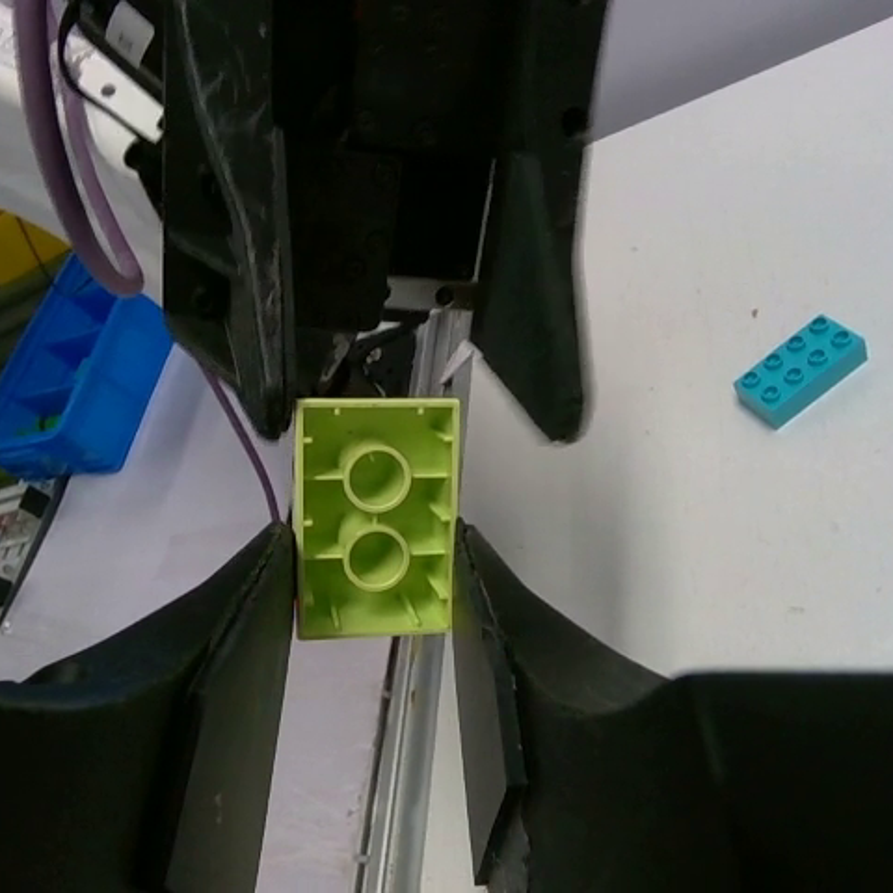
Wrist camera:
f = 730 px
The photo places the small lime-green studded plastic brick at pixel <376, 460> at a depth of 14 cm.
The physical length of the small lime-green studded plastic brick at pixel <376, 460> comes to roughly 5 cm.
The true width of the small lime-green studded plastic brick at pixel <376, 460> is 3 cm.
